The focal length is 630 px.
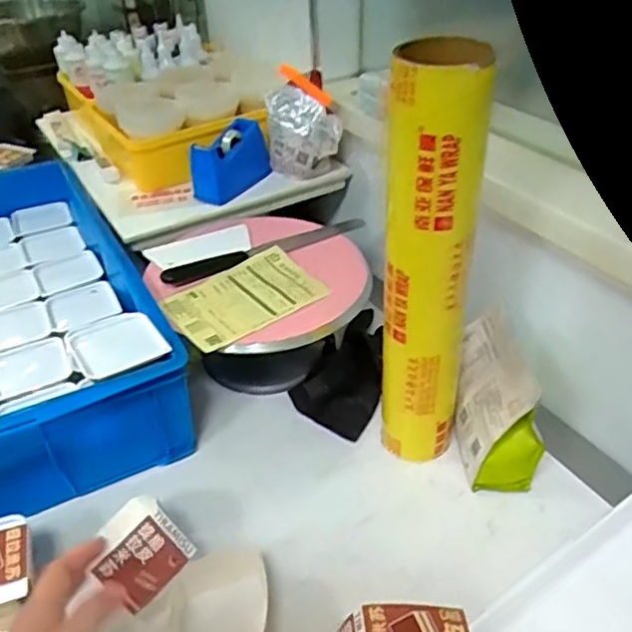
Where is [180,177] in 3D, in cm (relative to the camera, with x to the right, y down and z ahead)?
(-23.0, -23.6, 108.1)

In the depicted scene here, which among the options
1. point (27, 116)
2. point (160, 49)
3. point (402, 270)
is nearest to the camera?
point (402, 270)

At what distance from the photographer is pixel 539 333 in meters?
0.821

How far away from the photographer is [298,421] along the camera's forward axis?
2.740ft

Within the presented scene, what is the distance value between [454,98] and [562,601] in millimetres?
476

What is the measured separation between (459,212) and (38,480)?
52.7 cm

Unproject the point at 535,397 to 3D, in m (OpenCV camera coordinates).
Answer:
(0.224, 0.083, 0.646)

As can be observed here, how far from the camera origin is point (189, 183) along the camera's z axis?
1.032m

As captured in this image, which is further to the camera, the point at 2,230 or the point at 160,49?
the point at 160,49

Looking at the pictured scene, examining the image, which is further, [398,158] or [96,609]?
[398,158]

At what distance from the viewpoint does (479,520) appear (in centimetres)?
71.2

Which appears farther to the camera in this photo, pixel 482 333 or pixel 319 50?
pixel 319 50

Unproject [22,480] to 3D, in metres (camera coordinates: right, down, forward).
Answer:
(-0.317, 0.178, 0.684)

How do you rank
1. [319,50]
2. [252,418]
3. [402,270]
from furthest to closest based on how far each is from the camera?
[319,50]
[252,418]
[402,270]

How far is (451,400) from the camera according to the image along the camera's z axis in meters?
0.732

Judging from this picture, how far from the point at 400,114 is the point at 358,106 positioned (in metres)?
0.503

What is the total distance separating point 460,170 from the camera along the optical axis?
0.538m

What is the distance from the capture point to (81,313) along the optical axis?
91.4 centimetres

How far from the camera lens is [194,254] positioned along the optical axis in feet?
2.895

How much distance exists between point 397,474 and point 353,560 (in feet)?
0.406

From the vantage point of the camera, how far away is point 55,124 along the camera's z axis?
1332 millimetres

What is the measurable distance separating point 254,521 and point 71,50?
1002mm

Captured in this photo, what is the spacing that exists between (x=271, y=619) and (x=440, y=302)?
1.154 ft
